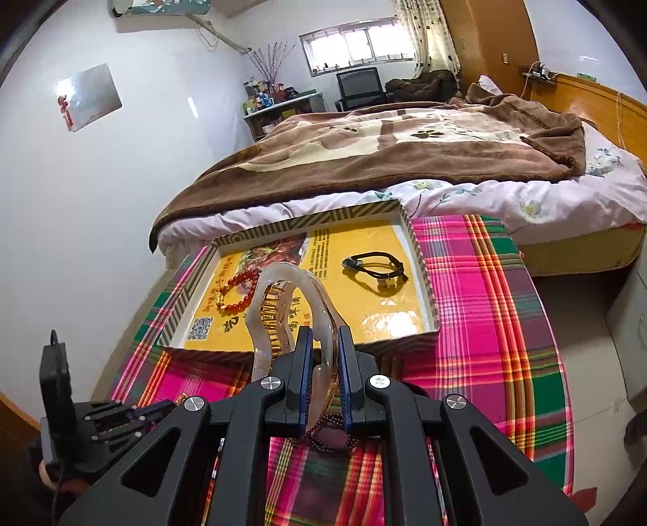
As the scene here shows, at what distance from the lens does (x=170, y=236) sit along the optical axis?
0.712m

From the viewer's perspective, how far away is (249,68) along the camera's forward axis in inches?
79.78

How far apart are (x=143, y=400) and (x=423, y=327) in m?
0.361

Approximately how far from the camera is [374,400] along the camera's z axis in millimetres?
71

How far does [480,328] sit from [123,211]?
1.618m

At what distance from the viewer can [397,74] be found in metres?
1.829

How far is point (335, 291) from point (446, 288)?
130 mm

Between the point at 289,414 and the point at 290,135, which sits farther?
the point at 290,135

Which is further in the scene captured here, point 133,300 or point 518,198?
point 133,300

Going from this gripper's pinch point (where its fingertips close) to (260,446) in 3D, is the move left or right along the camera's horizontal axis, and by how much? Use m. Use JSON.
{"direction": "left", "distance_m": 0.016}

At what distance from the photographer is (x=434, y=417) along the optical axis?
0.198ft

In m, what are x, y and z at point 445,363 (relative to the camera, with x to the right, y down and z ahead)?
(0.112, 0.083, 0.195)

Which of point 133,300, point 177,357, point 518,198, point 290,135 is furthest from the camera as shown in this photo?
point 133,300

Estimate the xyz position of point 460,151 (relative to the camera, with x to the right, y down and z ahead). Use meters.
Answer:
(0.454, -0.391, 0.654)

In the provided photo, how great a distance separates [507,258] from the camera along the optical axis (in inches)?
9.93

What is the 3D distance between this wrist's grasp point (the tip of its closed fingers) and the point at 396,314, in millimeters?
141

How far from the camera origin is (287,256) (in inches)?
14.60

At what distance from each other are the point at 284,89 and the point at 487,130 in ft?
7.193

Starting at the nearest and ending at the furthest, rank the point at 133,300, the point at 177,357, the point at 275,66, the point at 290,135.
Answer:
the point at 177,357
the point at 290,135
the point at 133,300
the point at 275,66

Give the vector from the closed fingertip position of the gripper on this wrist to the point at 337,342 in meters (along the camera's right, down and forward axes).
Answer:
(0.006, -0.006, -0.026)

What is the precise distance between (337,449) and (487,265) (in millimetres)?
261

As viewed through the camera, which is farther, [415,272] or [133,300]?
[133,300]

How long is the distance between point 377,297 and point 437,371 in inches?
4.24

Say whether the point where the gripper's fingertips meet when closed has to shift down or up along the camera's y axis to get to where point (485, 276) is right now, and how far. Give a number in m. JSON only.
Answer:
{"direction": "up", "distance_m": 0.030}

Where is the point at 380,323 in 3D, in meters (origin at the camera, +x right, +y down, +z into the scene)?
(0.060, 0.052, 0.245)

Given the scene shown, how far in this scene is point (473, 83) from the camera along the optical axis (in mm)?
1124

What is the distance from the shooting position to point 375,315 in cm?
25.4
